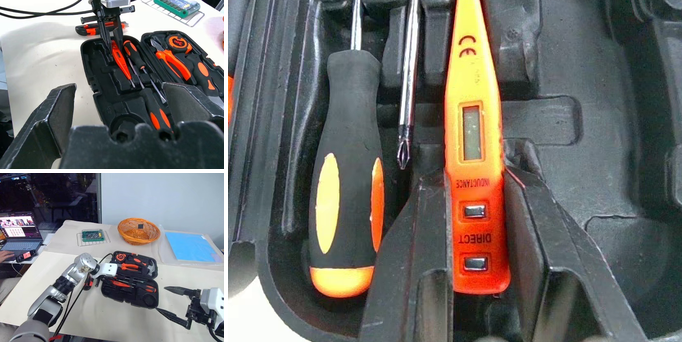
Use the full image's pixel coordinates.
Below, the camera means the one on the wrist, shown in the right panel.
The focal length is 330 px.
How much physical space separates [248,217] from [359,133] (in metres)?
0.04

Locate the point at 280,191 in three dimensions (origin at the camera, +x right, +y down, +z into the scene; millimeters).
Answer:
(-54, 6, 100)

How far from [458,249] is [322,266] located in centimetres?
4.1

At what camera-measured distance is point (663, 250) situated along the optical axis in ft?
0.34

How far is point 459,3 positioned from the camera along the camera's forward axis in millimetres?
103

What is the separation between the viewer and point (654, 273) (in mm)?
104

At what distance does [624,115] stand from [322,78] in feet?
0.35

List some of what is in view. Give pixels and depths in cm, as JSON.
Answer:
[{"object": "thin red screwdriver", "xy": [473, 127], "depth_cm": 9.0}]

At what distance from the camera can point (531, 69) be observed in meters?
0.11

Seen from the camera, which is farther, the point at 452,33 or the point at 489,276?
the point at 452,33

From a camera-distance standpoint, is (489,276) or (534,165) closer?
(489,276)

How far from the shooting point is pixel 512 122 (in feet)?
0.39

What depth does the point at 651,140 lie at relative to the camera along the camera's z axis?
105 mm

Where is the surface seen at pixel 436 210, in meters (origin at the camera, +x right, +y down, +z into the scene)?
(-0.004, 0.009, 0.074)

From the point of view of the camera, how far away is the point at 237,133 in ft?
0.34

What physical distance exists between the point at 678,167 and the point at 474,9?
7.8 cm

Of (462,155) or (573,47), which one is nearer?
(462,155)

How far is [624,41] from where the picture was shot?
0.375 feet
